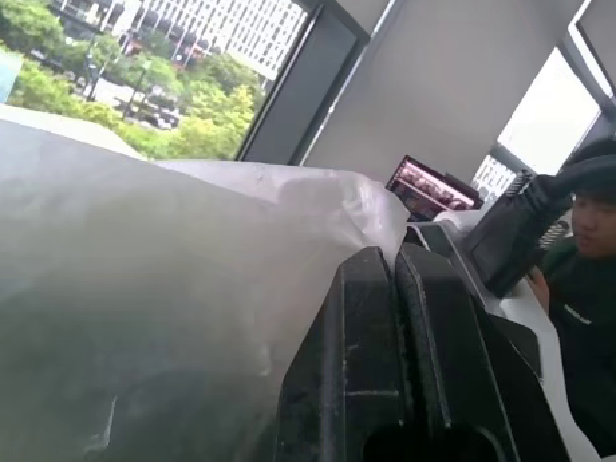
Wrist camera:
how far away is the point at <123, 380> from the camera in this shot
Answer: 79 mm
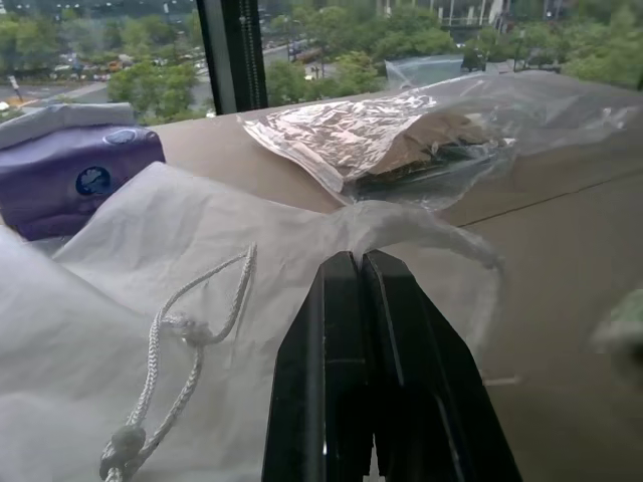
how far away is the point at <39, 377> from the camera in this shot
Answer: 136 mm
